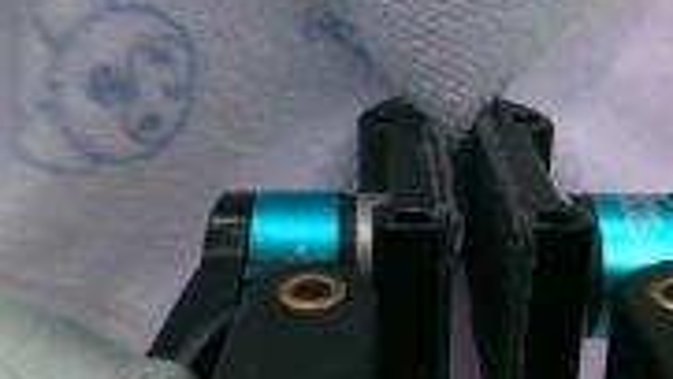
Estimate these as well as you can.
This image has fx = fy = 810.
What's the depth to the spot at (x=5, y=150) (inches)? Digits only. 4.2
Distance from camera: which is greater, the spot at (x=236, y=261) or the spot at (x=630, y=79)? spot at (x=630, y=79)
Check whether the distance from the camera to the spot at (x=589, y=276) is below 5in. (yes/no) yes
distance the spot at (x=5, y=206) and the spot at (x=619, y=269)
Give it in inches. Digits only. 2.9
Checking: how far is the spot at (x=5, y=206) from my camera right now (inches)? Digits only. 4.1
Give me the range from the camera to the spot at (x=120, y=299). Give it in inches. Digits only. 4.2
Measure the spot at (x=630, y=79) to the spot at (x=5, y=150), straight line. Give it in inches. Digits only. 3.4
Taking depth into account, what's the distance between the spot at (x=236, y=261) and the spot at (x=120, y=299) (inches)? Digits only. 1.3
